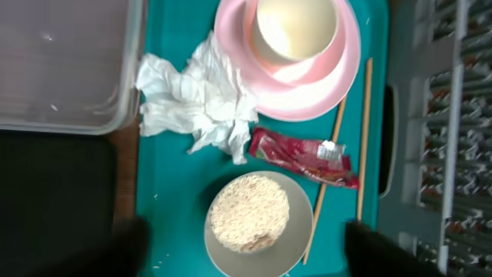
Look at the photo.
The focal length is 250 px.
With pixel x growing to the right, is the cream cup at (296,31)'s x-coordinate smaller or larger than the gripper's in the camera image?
Larger
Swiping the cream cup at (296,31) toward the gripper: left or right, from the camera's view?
Left
